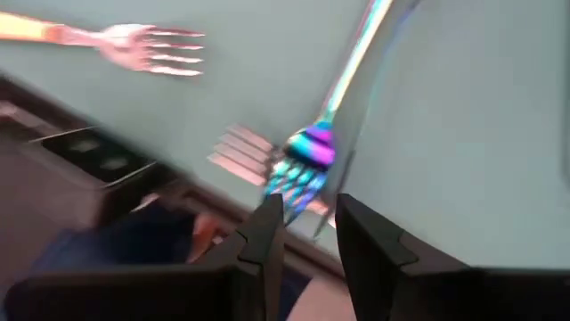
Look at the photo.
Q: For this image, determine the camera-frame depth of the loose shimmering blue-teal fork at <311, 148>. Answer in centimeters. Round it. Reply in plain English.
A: The loose shimmering blue-teal fork at <311, 148> has a depth from the camera of 15 cm.
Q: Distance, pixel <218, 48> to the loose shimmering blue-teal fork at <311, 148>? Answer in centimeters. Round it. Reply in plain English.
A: Taking depth into account, pixel <218, 48> and the loose shimmering blue-teal fork at <311, 148> are 8 cm apart.
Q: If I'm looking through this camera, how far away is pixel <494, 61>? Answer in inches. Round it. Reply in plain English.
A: In this image, the depth of pixel <494, 61> is roughly 6 in.
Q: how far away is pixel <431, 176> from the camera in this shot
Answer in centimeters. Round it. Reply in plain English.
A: The range from the camera to pixel <431, 176> is 16 cm.
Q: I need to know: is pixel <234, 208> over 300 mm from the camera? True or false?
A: False.
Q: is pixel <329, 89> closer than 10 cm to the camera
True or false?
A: False.
